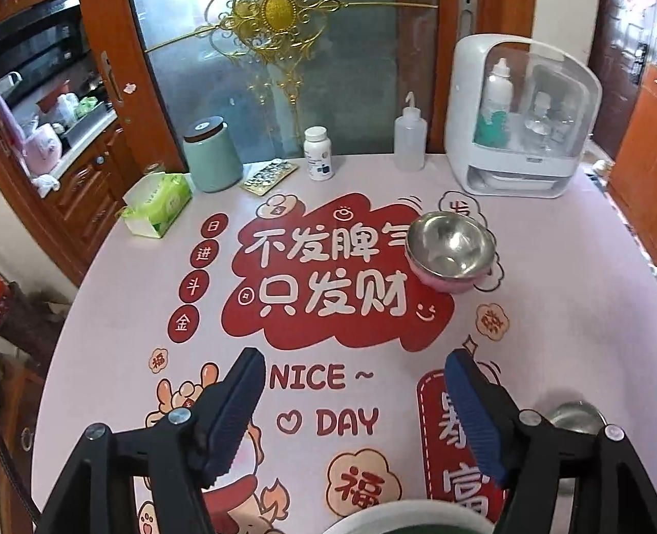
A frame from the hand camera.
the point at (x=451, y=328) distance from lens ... 0.382 m
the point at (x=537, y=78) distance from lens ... 0.368 m
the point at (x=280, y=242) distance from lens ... 0.511 m
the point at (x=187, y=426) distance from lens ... 0.072 m
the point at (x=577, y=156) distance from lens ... 0.417 m
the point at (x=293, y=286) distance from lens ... 0.453 m
